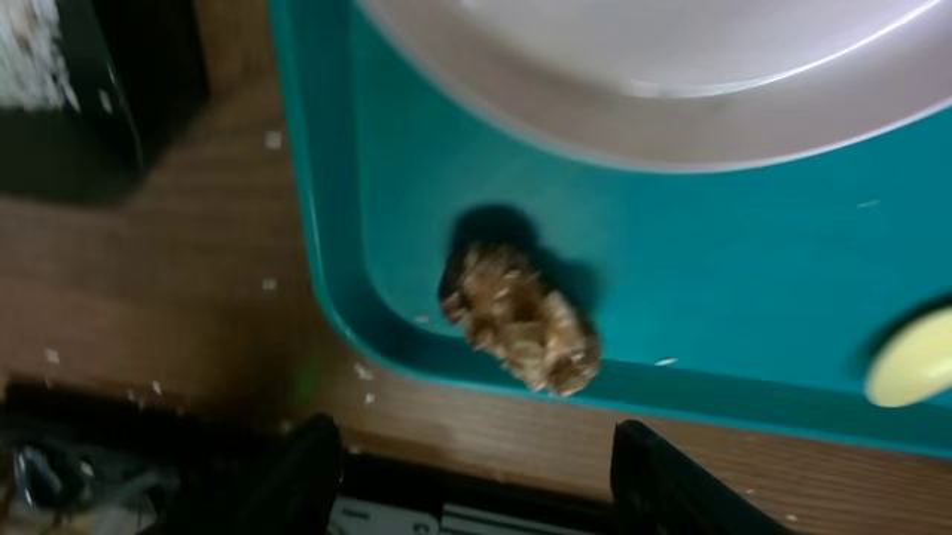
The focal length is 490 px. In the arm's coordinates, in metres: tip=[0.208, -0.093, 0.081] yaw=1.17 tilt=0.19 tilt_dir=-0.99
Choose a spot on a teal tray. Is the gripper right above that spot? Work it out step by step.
Teal tray: at (748, 272)
Where the gripper would land: (503, 222)
Gap right in the image ≈ 0.085 m
Gap up in the image ≈ -0.013 m
Image right, in the arm's axes = (cos(yaw), sin(yaw)) = (cos(1.17), sin(1.17)) = (0.390, 0.921)
Image up, in the arm's axes = (-sin(yaw), cos(yaw)) = (-0.921, 0.390)
Move = gap right × image right + gap up × image up = 0.085 × (0.390, 0.921) + (-0.013) × (-0.921, 0.390) = (0.045, 0.073) m
New position = tip + move = (0.208, -0.093) + (0.045, 0.073) = (0.253, -0.020) m
Length of the move = √(0.045² + 0.073²) = 0.086 m
Lined up (within 0.02 m)? 0.086 ≥ 0.02, so no
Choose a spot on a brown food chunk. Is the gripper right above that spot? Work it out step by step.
Brown food chunk: at (521, 321)
Where the gripper would land: (503, 222)
Gap right in the image ≈ 0.009 m
Gap up in the image ≈ -0.028 m
Image right, in the arm's axes = (cos(yaw), sin(yaw)) = (cos(1.17), sin(1.17)) = (0.390, 0.921)
Image up, in the arm's axes = (-sin(yaw), cos(yaw)) = (-0.921, 0.390)
Move = gap right × image right + gap up × image up = 0.009 × (0.390, 0.921) + (-0.028) × (-0.921, 0.390) = (0.029, -0.003) m
New position = tip + move = (0.208, -0.093) + (0.029, -0.003) = (0.237, -0.096) m
Length of the move = √(0.029² + (-0.003)²) = 0.029 m
Lined up (within 0.02 m)? 0.029 ≥ 0.02, so no
